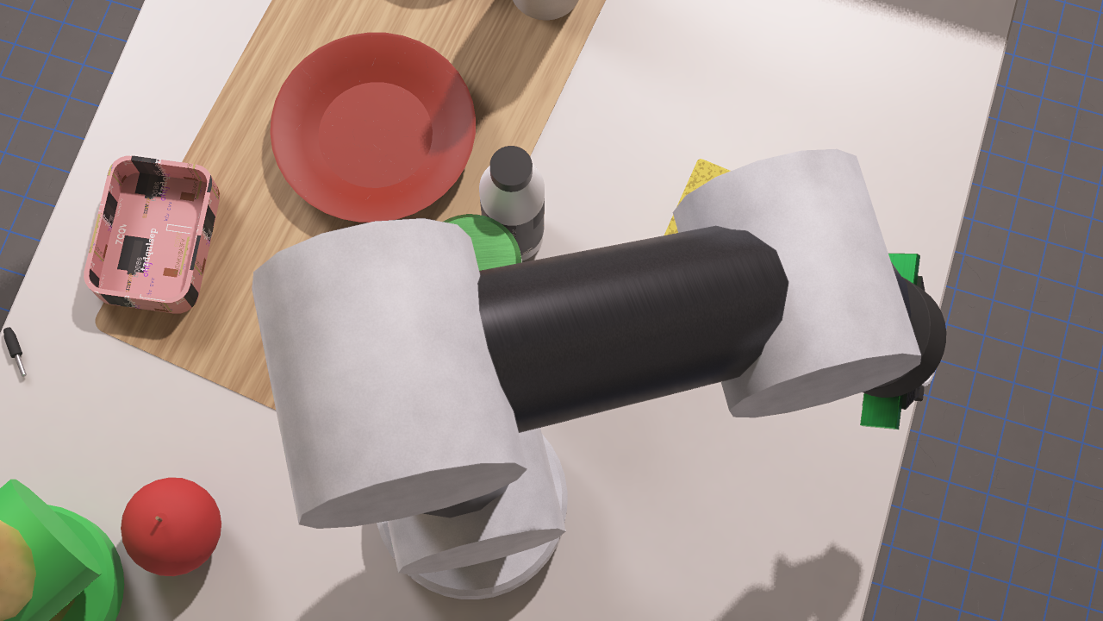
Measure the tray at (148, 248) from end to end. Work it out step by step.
Real span ≈ 12.0 cm
Edge pixels: (136, 307), (168, 160)
Span in the image = √((168 - 136)² + (307 - 160)²) = 150 px
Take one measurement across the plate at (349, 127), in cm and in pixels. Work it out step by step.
Real span ≈ 16.2 cm
Edge pixels: (271, 127), (475, 127)
Span in the image = 475 - 271 = 204 px
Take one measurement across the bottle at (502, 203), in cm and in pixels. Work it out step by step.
Real span ≈ 4.6 cm
Edge pixels: (480, 203), (544, 203)
Span in the image = 544 - 480 = 64 px
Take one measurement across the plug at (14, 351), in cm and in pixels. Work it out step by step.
Real span ≈ 4.1 cm
Edge pixels: (6, 327), (24, 376)
Span in the image = √((24 - 6)² + (376 - 327)²) = 52 px
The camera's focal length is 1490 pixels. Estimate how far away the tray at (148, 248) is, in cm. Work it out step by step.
Distance from the camera = focal length · real span / span in the image = 1490 · 12.0 / 150 = 119.2 cm
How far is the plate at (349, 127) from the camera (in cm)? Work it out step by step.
Distance from the camera = focal length · real span / span in the image = 1490 · 16.2 / 204 = 118.3 cm
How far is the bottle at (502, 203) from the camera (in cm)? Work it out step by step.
Distance from the camera = focal length · real span / span in the image = 1490 · 4.6 / 64 = 107.1 cm
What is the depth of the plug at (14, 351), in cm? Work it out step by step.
Distance from the camera = focal length · real span / span in the image = 1490 · 4.1 / 52 = 117.5 cm
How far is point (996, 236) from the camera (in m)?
2.17
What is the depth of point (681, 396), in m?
1.15
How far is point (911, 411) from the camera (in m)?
1.15
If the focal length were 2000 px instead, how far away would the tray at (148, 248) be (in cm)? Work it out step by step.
Distance from the camera = focal length · real span / span in the image = 2000 · 12.0 / 150 = 160.0 cm
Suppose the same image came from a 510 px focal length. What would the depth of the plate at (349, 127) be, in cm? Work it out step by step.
Distance from the camera = focal length · real span / span in the image = 510 · 16.2 / 204 = 40.5 cm
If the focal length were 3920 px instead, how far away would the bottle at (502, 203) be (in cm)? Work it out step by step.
Distance from the camera = focal length · real span / span in the image = 3920 · 4.6 / 64 = 281.8 cm
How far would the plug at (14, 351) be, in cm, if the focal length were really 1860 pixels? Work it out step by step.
Distance from the camera = focal length · real span / span in the image = 1860 · 4.1 / 52 = 146.7 cm
